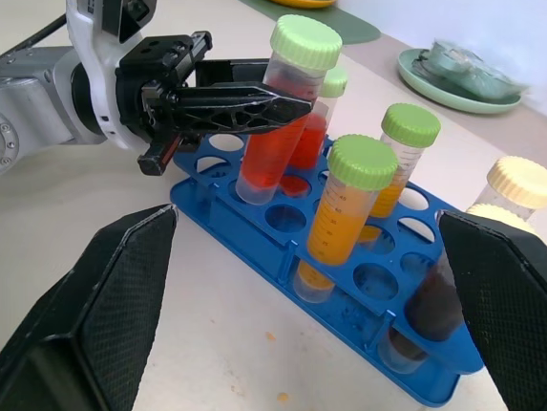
point-to-point distance the surface at x=130, y=362–the surface at x=318, y=76	174 mm
farthest of the surface at x=106, y=52 and the blue rack at x=285, y=245	the blue rack at x=285, y=245
the surface at x=421, y=34–the blue rack at x=285, y=245 distance	627 mm
true distance the surface at x=106, y=52 to the surface at x=349, y=369	228 mm
